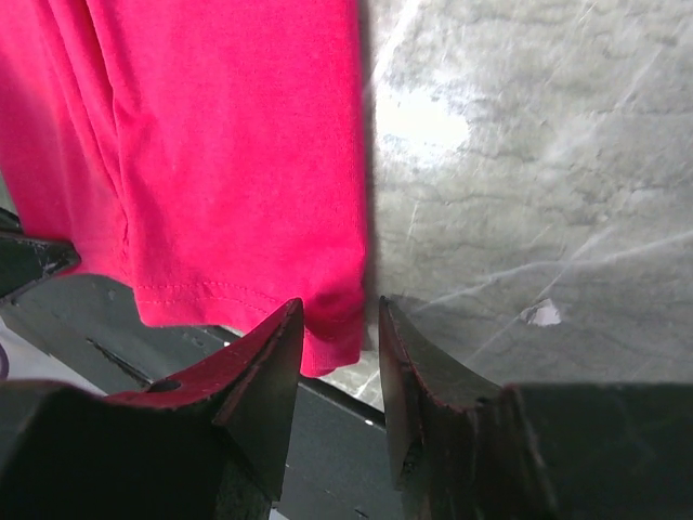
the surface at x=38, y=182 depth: 0.211 meters
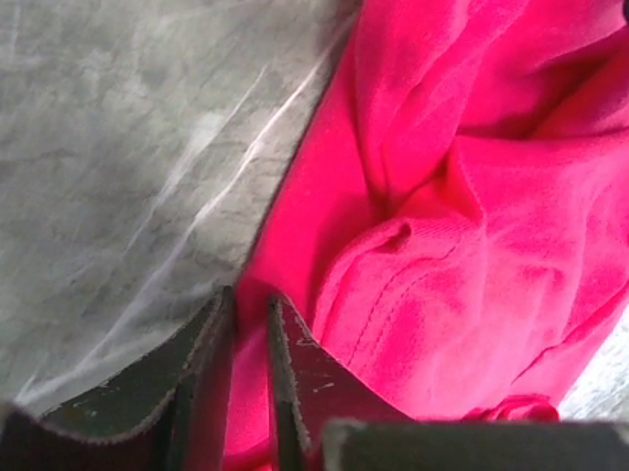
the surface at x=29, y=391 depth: 0.128 meters
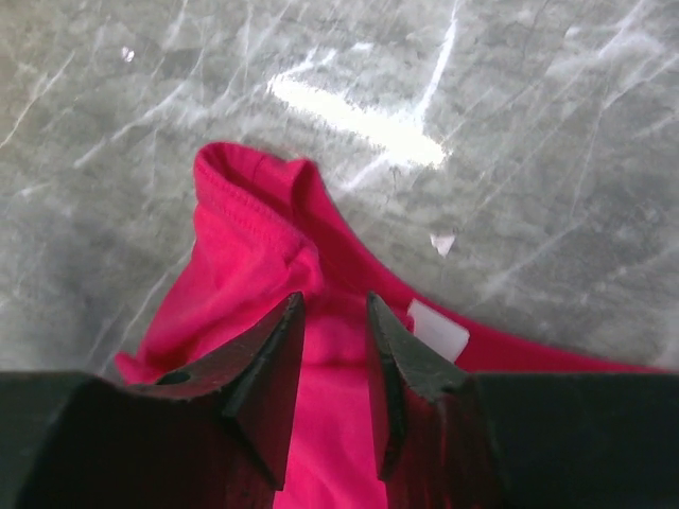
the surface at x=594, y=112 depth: 0.150 meters
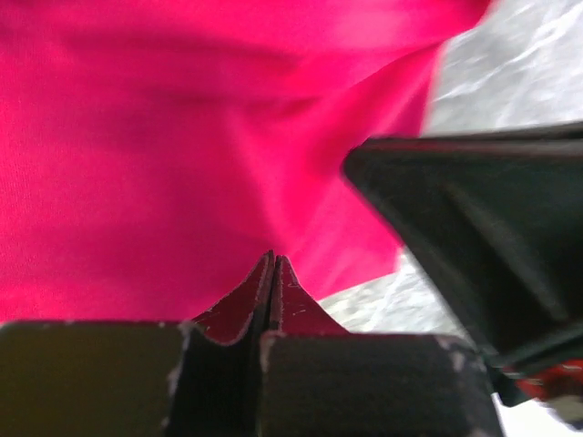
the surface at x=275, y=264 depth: 0.130 meters
